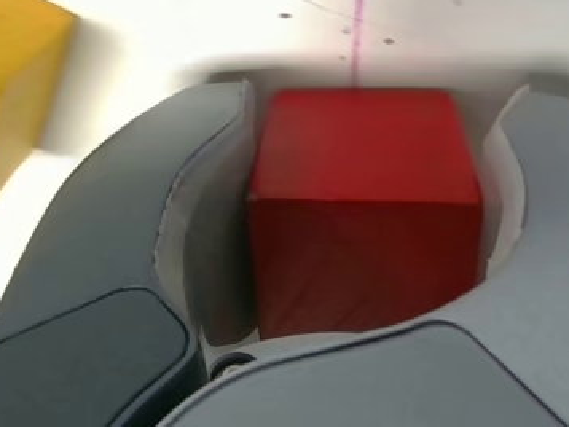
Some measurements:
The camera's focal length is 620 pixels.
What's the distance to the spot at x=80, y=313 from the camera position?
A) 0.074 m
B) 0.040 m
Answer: A
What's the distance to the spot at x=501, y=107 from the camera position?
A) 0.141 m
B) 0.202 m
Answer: A
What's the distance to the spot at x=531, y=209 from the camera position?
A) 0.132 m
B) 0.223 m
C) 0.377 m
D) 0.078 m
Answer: D
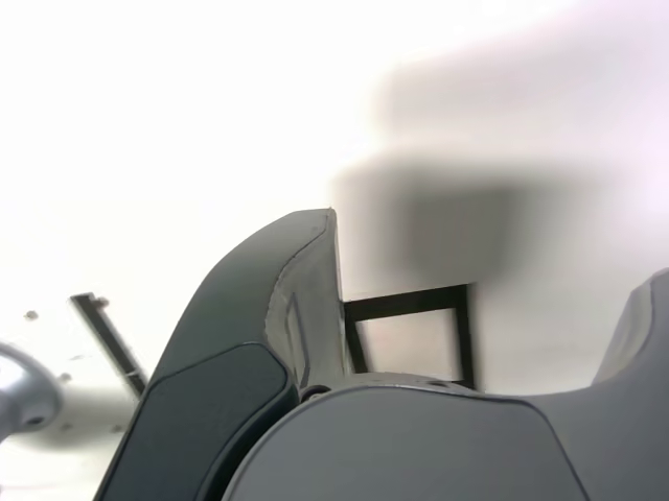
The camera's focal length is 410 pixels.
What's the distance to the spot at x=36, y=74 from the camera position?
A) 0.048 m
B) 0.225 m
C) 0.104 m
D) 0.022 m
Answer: B
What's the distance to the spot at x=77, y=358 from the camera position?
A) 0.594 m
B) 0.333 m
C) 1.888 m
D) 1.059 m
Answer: B
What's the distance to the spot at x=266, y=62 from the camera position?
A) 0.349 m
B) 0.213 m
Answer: B
